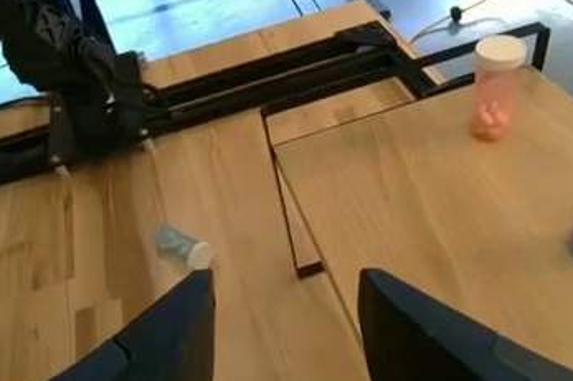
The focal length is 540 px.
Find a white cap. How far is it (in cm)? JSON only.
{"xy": [501, 48], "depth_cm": 29.7}
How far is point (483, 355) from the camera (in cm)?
6.9
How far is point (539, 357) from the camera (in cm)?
6.9
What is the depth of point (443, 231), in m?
0.29
